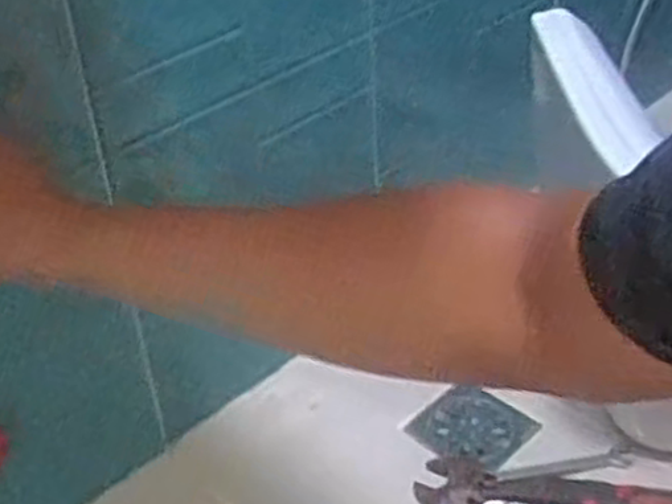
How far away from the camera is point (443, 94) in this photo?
1.01 metres

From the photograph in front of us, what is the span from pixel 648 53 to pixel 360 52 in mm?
824

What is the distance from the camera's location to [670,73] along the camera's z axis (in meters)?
1.61

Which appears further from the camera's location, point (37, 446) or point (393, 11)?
point (393, 11)

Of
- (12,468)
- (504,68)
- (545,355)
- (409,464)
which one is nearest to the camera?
(545,355)

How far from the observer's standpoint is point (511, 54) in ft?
3.34

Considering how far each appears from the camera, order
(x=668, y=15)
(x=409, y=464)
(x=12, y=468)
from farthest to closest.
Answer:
(x=668, y=15) > (x=409, y=464) > (x=12, y=468)

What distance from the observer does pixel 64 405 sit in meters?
0.82

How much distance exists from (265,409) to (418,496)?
169 mm

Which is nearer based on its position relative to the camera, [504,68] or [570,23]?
[570,23]

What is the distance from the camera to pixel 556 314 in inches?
18.81

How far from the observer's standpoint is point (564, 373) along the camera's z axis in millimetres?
483

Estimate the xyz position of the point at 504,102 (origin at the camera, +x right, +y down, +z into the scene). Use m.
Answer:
(0.190, -0.169, 1.035)

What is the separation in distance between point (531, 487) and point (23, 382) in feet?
1.51

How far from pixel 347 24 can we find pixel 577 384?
0.56 m

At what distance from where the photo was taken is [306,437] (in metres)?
0.89

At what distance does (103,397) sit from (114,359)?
0.04m

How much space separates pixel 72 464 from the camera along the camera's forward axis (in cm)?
82.9

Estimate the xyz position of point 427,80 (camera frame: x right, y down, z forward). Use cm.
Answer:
(10.1, -18.9, 100.0)

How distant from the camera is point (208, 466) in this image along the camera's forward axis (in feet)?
2.83

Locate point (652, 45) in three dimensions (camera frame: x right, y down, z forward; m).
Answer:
(0.541, -0.354, 1.580)

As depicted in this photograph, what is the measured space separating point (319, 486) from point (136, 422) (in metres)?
0.18
